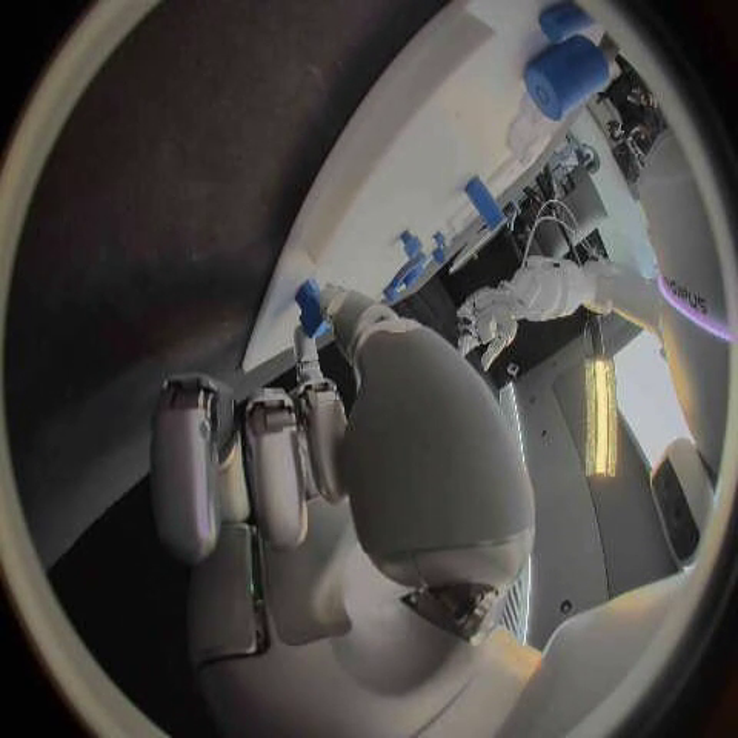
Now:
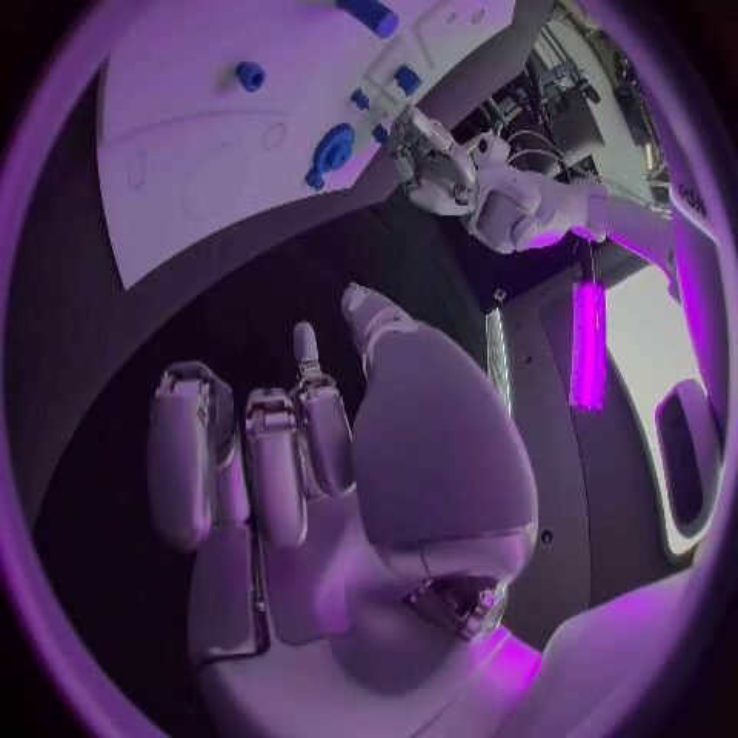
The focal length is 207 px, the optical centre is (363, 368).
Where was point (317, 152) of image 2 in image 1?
[398, 275]
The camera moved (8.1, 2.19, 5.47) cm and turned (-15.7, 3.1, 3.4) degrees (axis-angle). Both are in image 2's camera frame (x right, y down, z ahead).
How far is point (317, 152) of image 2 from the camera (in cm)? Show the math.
In image 1: (398, 275)
Lens distortion: too large to triangulate
Depth by eye ≈ 19.1 cm
